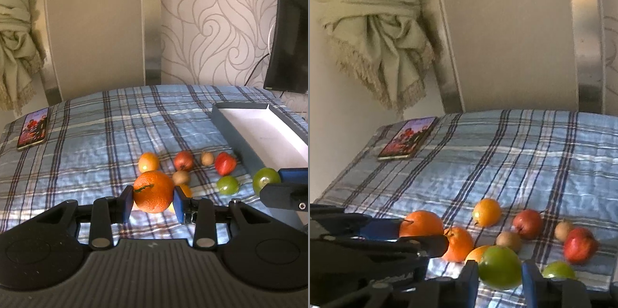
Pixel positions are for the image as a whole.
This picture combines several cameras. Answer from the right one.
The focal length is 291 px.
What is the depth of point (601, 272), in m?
0.26
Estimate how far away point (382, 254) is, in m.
0.15
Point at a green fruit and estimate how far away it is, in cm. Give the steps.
Position in the image: (499, 272)
Edges: (500, 246), (500, 289)
Span in pixels = 289 - 246 = 43 px
Actual span ≈ 2.3 cm
Depth = focal length × actual span / span in pixels = 291 × 2.3 / 43 = 15.6 cm
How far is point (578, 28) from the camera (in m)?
0.47
